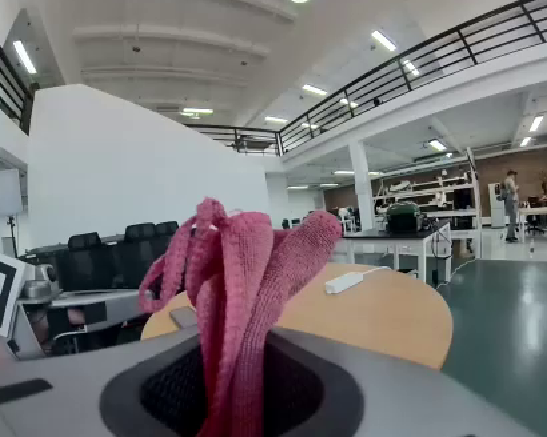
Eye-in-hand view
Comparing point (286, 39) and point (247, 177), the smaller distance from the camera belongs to point (247, 177).
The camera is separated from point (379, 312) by 1.6 feet.
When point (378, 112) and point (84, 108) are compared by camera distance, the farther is point (378, 112).
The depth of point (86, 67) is 10.4 feet.
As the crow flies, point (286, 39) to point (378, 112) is 12.7 feet.
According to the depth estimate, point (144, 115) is 7.5 feet from the camera.
